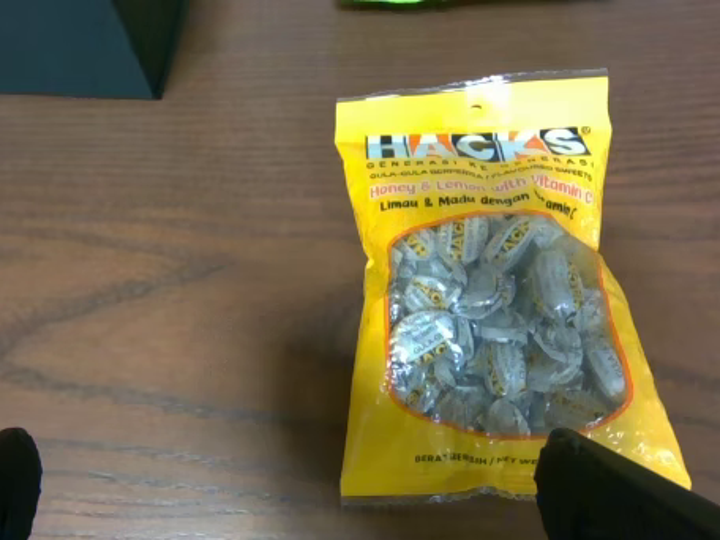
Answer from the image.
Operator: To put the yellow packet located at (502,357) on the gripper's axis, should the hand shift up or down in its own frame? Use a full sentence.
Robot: In the gripper's frame, the vertical direction toward the yellow packet located at (502,357) is down.
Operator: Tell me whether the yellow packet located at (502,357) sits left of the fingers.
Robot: No.
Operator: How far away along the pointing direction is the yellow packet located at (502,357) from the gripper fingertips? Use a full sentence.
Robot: The gripper's remaining advance to be level with the yellow packet located at (502,357) is 7.8 cm.
